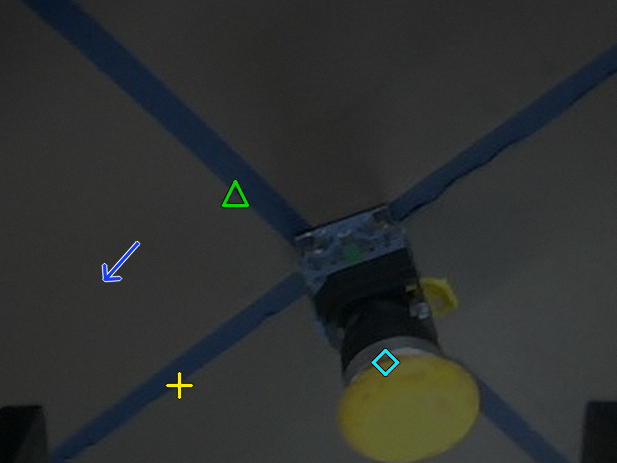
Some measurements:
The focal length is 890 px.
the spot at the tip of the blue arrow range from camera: 11.7 inches
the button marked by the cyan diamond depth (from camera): 9.3 inches
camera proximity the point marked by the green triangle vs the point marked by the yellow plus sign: the point marked by the green triangle
